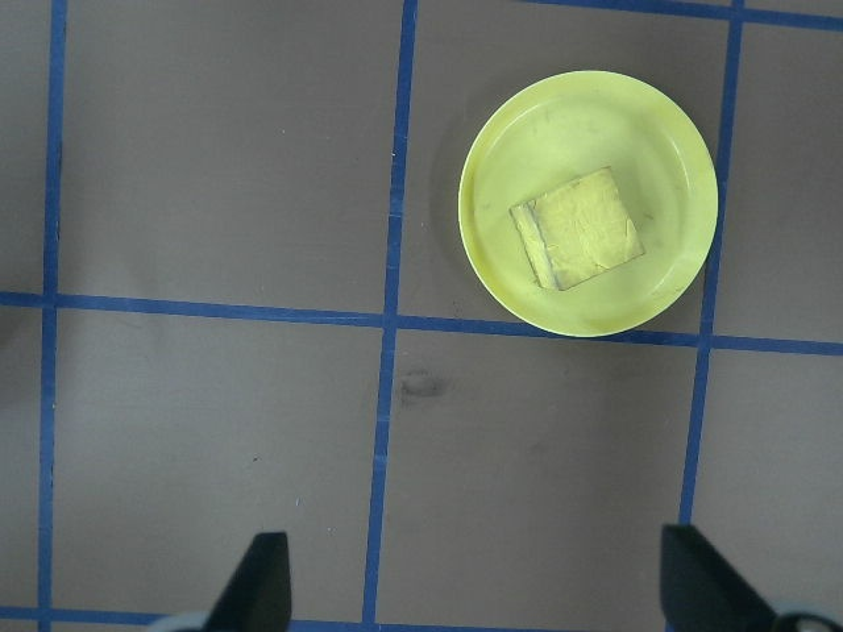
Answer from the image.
Measured across, the yellow plate at pixel [574, 124] comes to 18.6 centimeters.
Along the camera's viewing axis, the yellow plate at pixel [574, 124] is 44.2 centimeters out.
